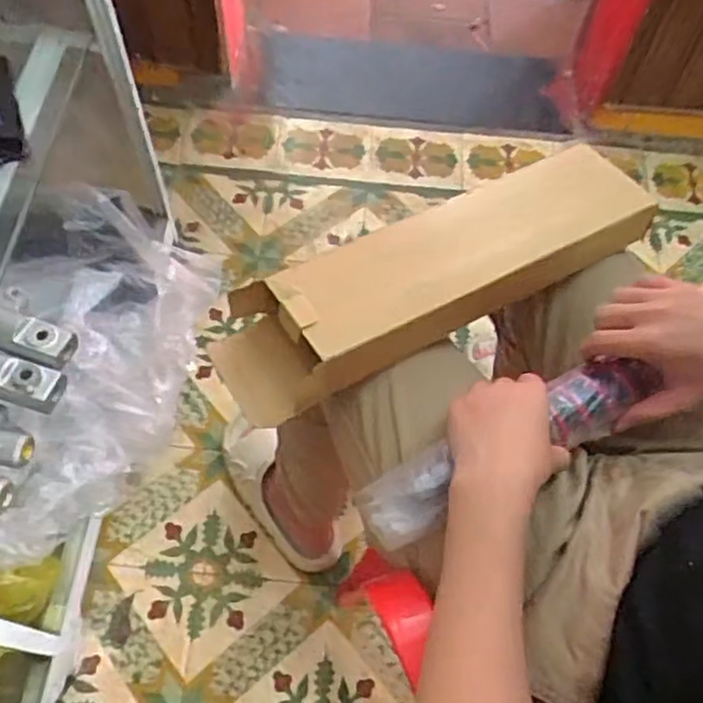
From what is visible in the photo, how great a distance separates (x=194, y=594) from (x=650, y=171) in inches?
48.03

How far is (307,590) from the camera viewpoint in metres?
1.055

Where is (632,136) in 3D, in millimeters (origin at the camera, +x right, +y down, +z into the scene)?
(597, -456, 1472)

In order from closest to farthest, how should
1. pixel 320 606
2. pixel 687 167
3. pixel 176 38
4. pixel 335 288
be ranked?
pixel 335 288, pixel 320 606, pixel 176 38, pixel 687 167

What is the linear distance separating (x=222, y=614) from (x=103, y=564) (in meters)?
0.200

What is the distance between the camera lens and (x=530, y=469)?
1.536ft

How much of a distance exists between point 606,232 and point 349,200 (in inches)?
32.35

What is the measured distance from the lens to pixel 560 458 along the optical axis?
0.549 m

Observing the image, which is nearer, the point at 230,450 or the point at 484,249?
the point at 484,249

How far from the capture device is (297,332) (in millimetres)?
570

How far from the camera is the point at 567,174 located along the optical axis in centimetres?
69.4

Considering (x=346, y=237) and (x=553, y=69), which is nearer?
(x=346, y=237)

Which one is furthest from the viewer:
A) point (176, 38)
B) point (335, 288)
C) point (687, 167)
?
point (687, 167)

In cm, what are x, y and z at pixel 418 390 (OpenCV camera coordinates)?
(6.2, 3.6, 63.7)

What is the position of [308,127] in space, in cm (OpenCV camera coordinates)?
(-9.0, -47.4, 146.6)

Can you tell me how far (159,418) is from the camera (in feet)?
3.156

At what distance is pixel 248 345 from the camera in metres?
0.617

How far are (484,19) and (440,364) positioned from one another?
1.521 m

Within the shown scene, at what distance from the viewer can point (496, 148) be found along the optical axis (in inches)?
57.29

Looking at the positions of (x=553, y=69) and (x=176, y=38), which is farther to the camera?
(x=553, y=69)

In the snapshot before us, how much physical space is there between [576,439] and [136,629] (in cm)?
74.6

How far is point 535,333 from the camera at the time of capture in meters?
0.726

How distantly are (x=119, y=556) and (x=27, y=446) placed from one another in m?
0.485
